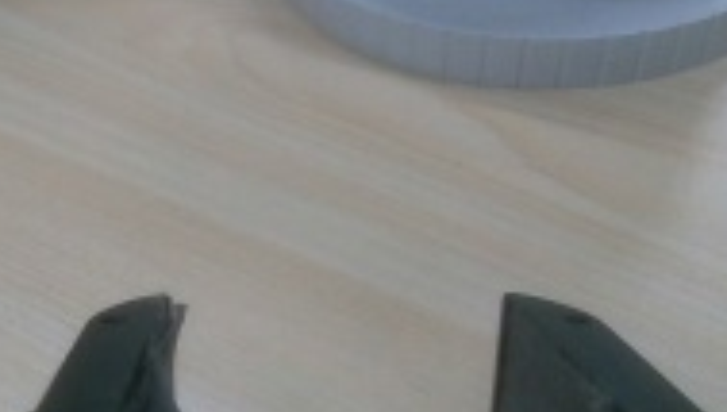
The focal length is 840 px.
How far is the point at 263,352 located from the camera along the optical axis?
176mm

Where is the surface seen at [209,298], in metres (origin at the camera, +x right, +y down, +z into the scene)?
(-0.035, 0.021, 0.186)

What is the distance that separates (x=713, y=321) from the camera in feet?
0.598

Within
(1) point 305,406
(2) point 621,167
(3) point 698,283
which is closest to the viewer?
(1) point 305,406

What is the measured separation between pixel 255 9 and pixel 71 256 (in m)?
0.111

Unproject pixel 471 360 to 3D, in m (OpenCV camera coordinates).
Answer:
(0.022, 0.032, 0.174)

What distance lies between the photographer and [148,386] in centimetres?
8.2

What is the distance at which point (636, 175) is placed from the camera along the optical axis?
0.703ft

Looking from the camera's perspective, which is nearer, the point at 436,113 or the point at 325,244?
the point at 325,244

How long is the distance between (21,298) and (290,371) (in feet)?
0.221

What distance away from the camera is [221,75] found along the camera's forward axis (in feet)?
0.810

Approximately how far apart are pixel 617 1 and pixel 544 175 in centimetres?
6.1

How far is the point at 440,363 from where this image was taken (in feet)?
0.570

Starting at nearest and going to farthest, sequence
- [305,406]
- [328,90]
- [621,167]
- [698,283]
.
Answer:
[305,406] < [698,283] < [621,167] < [328,90]

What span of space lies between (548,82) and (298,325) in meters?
0.103

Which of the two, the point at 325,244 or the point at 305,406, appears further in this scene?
the point at 325,244

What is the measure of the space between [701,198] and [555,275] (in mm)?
44

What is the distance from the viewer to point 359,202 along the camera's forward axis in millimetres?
208

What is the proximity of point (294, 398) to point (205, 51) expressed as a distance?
0.127 metres

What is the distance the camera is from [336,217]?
20.5cm

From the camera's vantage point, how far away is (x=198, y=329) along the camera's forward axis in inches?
7.10

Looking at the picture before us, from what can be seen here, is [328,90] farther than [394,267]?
Yes

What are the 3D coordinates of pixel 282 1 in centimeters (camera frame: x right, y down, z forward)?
(-2.7, -6.4, 27.5)
